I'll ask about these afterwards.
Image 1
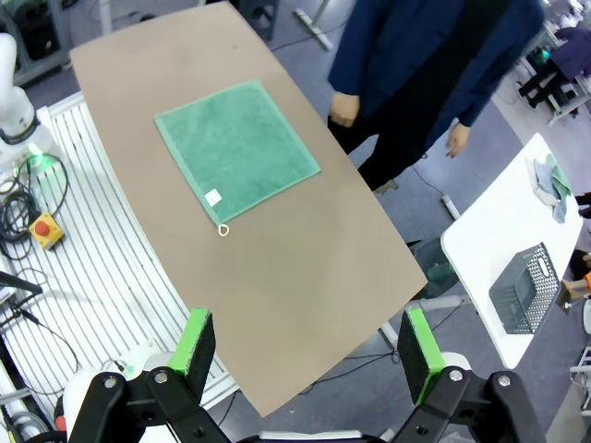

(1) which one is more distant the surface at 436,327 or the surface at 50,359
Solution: The surface at 436,327
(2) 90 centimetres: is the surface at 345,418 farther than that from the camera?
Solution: Yes
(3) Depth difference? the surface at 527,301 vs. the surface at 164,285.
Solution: 22.6 centimetres
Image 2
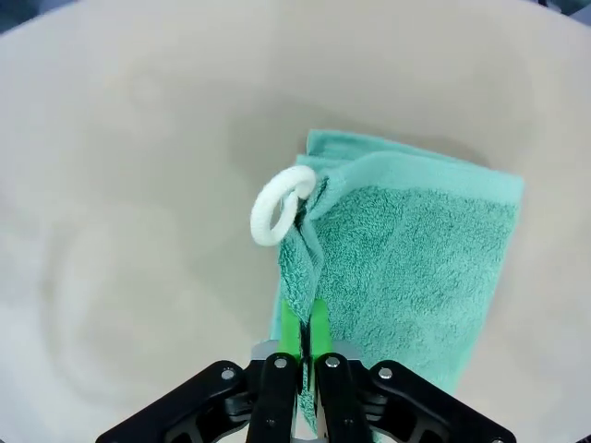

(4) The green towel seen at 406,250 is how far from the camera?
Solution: 19.2 centimetres
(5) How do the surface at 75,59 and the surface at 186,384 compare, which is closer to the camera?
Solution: The surface at 186,384
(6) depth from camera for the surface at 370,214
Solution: 18.5 centimetres
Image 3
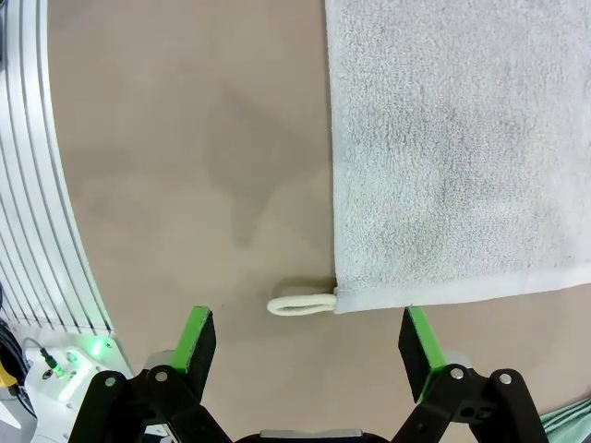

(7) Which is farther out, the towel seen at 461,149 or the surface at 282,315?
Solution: The surface at 282,315
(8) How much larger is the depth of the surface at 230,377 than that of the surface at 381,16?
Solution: 9.0 centimetres
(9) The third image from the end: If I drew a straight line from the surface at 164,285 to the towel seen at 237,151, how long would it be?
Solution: 40.6 centimetres
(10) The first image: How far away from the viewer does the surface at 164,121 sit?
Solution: 81.3 centimetres
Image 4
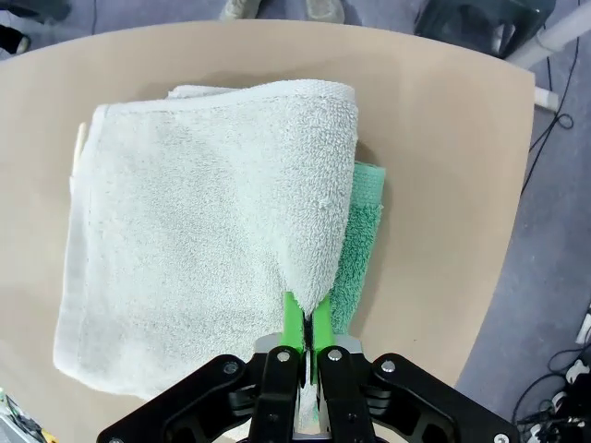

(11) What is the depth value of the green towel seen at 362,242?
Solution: 16.8 centimetres
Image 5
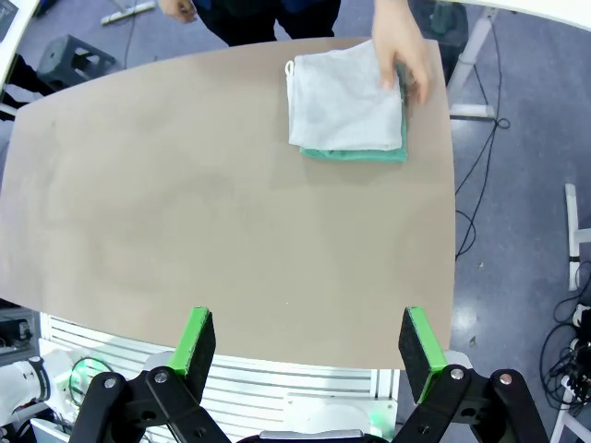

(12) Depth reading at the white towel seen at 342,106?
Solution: 50.1 centimetres
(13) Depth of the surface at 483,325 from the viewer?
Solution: 126.5 centimetres
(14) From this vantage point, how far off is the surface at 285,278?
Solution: 54.9 centimetres
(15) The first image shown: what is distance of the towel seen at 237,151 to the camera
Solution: 85.4 centimetres
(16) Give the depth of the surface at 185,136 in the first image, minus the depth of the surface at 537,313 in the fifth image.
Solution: -39.3 centimetres
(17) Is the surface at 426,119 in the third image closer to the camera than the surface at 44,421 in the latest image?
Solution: Yes
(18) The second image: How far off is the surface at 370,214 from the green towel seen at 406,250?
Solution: 3.2 centimetres
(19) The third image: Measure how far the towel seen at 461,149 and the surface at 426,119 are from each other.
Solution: 2.4 centimetres
